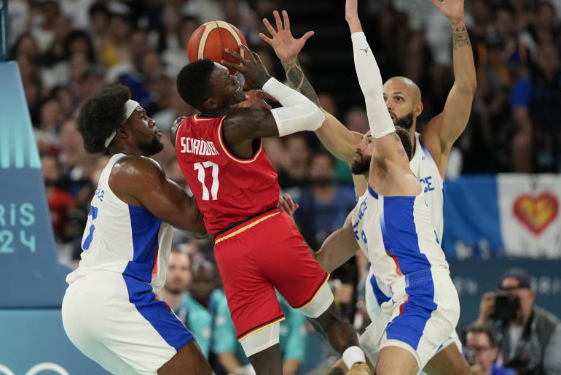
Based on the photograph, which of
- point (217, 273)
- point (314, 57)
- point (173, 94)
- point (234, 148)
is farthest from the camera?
point (314, 57)

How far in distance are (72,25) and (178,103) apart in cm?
281

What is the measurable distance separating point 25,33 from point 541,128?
6.19 meters

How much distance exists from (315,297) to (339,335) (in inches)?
11.7

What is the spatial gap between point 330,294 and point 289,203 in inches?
32.3

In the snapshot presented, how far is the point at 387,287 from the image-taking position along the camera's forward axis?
12.4 meters

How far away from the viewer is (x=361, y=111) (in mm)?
25821

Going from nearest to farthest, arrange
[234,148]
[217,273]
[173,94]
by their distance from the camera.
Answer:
[234,148] < [217,273] < [173,94]

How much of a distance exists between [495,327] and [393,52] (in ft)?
36.0

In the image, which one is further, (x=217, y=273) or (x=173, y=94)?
(x=173, y=94)

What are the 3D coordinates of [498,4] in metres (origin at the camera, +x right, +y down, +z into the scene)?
(2.93, -2.45, 27.88)

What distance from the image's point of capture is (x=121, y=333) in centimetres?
1139

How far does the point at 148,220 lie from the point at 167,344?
0.77m

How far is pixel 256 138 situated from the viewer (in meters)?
11.6

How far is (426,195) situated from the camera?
1321 cm

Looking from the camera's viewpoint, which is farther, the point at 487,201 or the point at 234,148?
the point at 487,201

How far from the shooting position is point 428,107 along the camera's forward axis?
26.5m

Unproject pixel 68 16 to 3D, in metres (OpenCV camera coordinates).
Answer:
(-2.64, -2.13, 25.87)

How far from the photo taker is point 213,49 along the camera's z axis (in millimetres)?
12047

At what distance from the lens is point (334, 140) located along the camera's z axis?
13816 mm

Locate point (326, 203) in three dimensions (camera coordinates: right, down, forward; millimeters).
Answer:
(460, 158, 20971)

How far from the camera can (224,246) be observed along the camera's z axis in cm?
1158

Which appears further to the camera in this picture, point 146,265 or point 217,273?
point 217,273
